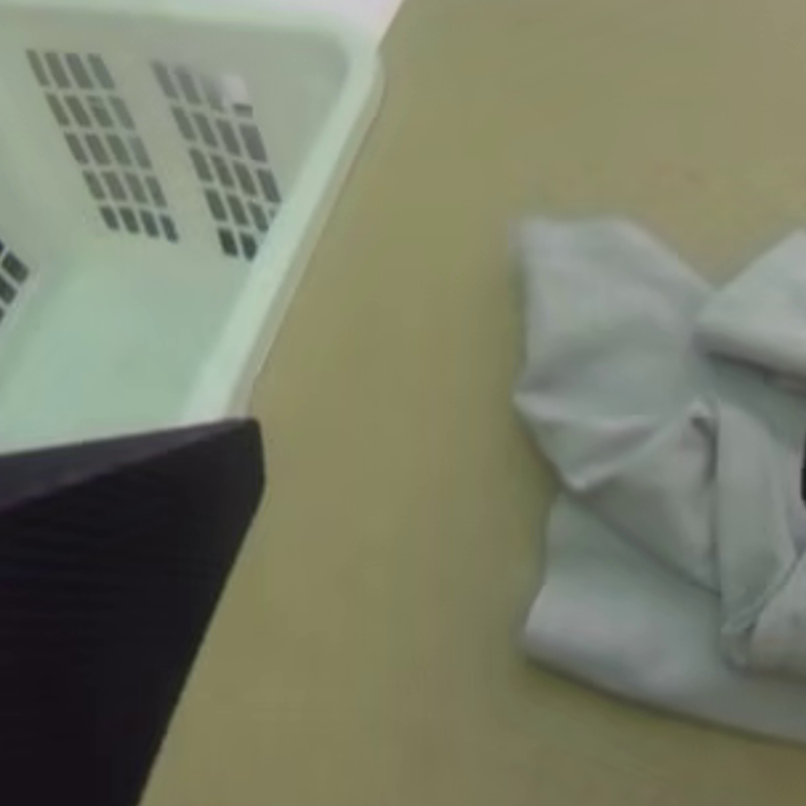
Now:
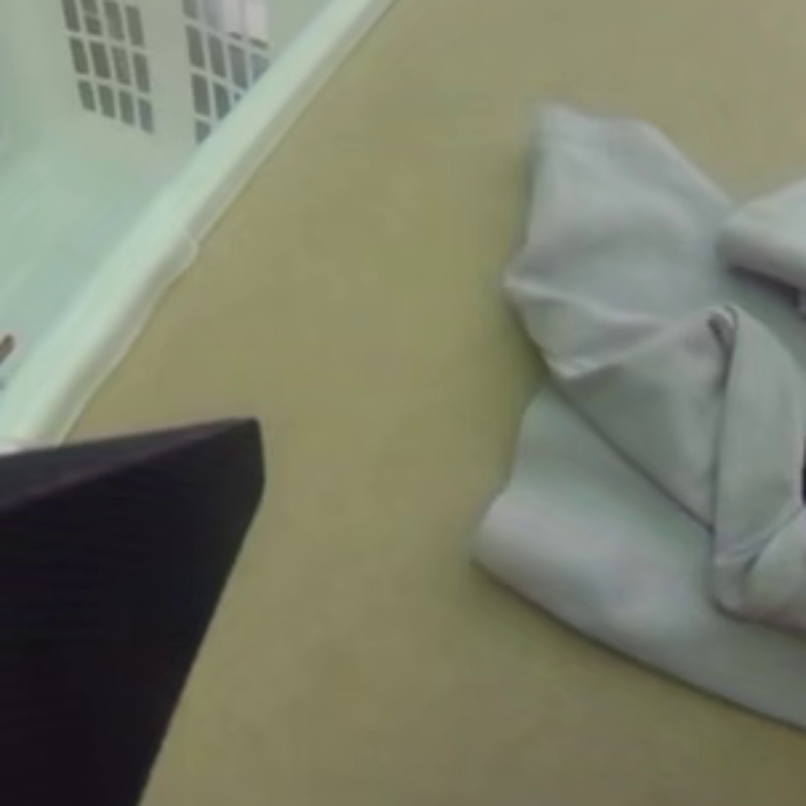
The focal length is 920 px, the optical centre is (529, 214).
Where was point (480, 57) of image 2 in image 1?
[461, 170]
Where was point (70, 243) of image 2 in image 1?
[125, 361]
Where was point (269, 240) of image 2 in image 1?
[304, 389]
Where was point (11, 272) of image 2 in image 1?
[77, 398]
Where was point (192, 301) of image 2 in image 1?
hidden
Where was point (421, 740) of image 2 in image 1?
[504, 803]
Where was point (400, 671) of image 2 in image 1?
[478, 750]
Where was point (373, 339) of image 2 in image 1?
[409, 467]
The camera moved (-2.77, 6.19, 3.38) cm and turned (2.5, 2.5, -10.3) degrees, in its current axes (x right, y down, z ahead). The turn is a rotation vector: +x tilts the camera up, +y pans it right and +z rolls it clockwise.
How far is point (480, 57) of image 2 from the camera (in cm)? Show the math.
Same point in image 1: (461, 170)
Lens distortion: small
Corrected for the turn = (461, 170) rotated by (-2.5, -2.5, 10.3) degrees = (426, 195)
Disparity in y = 195 − 57 = 138 px
Pixels from centre = 195 − 214 = -19 px
Depth = (focal length × move down − pixels from centre × move ahead) / disparity = (920 × 6.19 − (-19) × 3.38) / 138 = (5694.8 − (-64.22)) / 138 = 5759.02 / 138 = 41.7 cm
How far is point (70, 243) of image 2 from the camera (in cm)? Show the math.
Same point in image 1: (125, 361)
Lens distortion: too large to triangulate
Depth ≈ 62.4 cm
